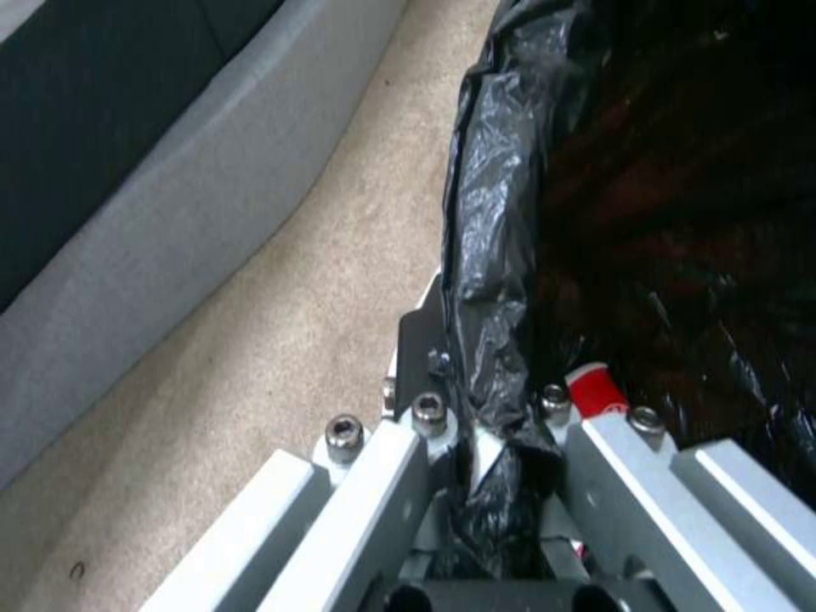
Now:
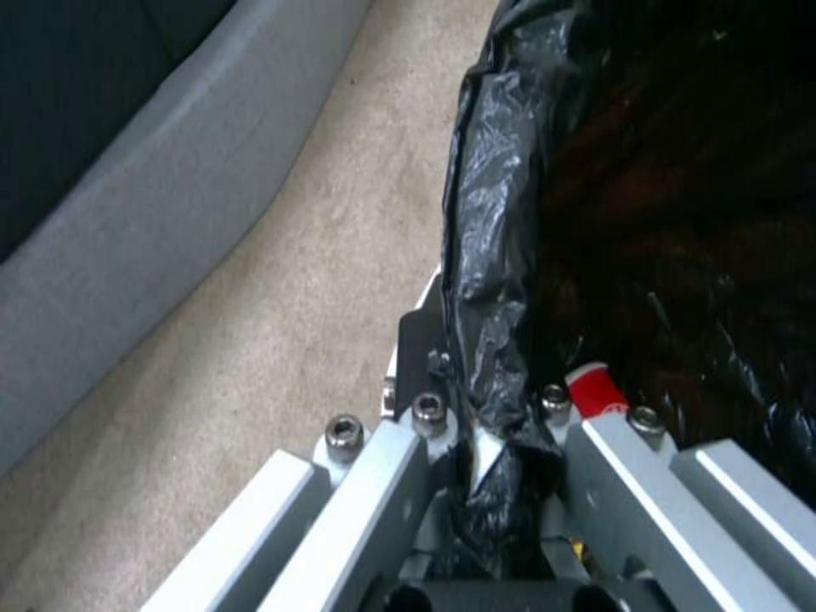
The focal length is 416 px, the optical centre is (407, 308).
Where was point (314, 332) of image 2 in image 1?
[346, 322]
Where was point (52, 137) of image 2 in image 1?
[117, 125]
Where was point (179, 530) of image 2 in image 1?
[216, 501]
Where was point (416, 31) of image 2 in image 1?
[451, 35]
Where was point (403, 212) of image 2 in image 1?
[434, 212]
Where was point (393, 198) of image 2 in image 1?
[425, 197]
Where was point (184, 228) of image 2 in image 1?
[227, 215]
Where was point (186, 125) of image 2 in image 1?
[234, 118]
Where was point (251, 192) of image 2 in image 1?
[289, 185]
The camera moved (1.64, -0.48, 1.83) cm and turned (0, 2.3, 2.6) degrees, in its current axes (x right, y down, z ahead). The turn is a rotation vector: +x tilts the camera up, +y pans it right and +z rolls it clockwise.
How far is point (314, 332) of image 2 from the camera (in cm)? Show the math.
Match in image 1: (346, 322)
Lens distortion: small
With the camera's turn undone = (346, 322) rotated by (0, -2.3, -2.6) degrees = (330, 325)
Disparity in x = 330 − 314 = 16 px
Pixels from centre = 330 − 407 = -77 px
Depth = (focal length × move right − pixels from centre × move ahead) ÷ disparity = (416 × 1.64 − (-77) × 1.83) ÷ 16 = (682.24 − (-140.91)) ÷ 16 = 823.15 ÷ 16 = 51.4 cm
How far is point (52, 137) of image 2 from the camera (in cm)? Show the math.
Match in image 1: (117, 125)
Lens distortion: small, but non-square pixels can throw off triangulation
Depth ≈ 36.7 cm
